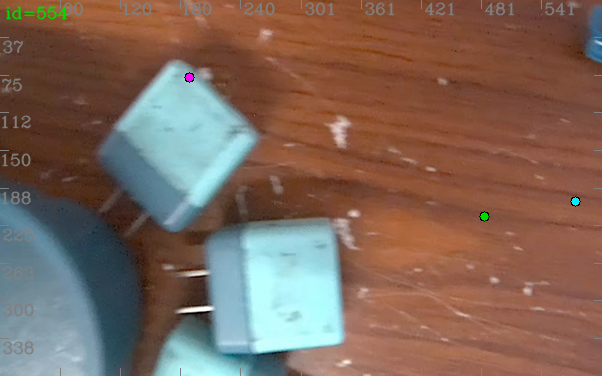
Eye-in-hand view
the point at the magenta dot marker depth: 0.174 meters
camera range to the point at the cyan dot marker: 0.204 meters
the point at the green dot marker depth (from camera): 0.205 meters
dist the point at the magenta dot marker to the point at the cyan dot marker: 0.147 meters
